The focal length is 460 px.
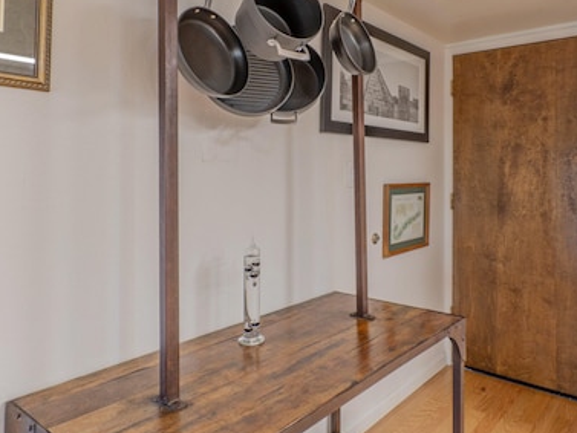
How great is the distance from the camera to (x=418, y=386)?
2734 mm

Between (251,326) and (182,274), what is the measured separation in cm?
27

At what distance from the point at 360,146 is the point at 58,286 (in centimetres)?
104

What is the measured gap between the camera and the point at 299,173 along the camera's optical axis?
73.5 inches

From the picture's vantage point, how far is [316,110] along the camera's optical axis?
1920 millimetres

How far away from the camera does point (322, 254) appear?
1.99 metres

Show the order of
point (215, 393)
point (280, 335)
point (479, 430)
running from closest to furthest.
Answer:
point (215, 393) → point (280, 335) → point (479, 430)

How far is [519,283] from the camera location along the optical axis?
2677 mm

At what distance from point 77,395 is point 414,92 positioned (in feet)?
7.29

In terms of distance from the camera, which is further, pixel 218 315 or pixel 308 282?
pixel 308 282

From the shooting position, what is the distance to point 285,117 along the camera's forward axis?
1.55 m

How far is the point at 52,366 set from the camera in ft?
4.01

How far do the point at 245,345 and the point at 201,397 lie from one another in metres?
0.32

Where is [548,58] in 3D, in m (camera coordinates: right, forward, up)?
(1.51, 2.50, 0.91)

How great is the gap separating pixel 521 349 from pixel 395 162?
140 centimetres

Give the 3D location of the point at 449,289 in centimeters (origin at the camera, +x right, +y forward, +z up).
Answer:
(108, 299, -49)

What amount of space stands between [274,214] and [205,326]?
0.48 metres

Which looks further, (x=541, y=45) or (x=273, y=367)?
(x=541, y=45)

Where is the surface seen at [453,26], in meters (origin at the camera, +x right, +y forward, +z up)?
(0.96, 2.55, 1.10)

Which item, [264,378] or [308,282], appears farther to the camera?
[308,282]

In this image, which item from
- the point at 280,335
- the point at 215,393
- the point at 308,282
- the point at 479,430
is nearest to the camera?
the point at 215,393

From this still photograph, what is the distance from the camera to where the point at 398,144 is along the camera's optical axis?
2508mm

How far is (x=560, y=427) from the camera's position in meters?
2.25
